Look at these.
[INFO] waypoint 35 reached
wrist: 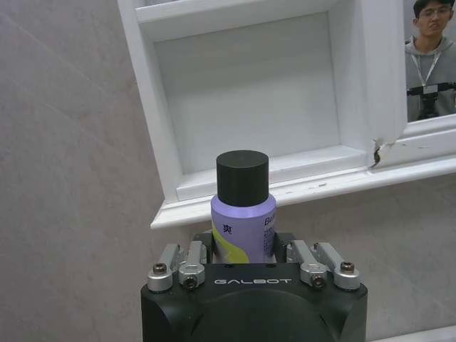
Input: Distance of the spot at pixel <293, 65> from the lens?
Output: 436 mm.
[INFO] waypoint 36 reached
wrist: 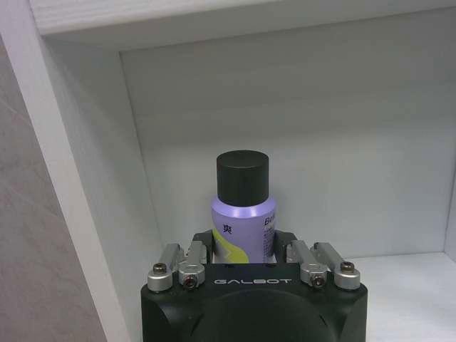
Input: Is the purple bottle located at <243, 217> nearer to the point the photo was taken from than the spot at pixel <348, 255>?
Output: Yep.
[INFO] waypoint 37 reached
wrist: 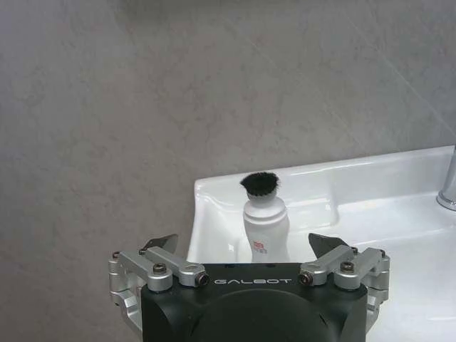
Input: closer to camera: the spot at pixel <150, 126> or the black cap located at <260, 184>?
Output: The black cap located at <260, 184>.
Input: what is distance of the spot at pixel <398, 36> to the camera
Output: 387 mm.
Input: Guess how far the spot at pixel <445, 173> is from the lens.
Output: 439 mm.
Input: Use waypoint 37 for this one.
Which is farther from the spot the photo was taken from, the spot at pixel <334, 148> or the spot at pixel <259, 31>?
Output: The spot at pixel <334, 148>.
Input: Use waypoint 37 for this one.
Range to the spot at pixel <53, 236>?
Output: 509 mm.
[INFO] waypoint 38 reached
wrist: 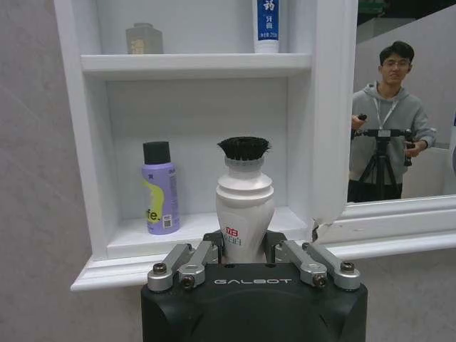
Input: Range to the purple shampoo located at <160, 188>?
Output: 343 mm.
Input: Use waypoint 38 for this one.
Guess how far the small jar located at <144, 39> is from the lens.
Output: 320 mm.
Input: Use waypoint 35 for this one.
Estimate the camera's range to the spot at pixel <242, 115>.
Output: 449 mm.
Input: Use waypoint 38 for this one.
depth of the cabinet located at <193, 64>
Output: 300 mm.
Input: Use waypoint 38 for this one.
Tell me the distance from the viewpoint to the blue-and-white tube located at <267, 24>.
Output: 346 mm.
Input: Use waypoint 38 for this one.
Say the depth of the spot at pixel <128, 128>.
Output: 387 mm.
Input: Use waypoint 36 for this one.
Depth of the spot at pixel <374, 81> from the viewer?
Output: 213 mm.
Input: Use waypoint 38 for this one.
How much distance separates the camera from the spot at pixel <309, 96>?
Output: 334 mm.
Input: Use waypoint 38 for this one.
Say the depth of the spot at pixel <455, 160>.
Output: 404 mm.
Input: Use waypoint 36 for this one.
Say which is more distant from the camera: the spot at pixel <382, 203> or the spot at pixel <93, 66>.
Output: The spot at pixel <382, 203>.
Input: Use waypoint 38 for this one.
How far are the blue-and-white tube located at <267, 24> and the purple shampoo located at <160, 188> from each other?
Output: 243 mm.
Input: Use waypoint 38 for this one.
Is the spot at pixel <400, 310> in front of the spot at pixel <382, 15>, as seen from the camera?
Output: Nope.
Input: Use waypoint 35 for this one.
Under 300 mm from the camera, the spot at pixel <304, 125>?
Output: Nope.
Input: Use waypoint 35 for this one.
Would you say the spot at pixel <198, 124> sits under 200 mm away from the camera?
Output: Nope.
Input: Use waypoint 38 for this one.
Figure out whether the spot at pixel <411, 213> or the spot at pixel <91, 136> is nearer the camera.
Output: The spot at pixel <91, 136>.
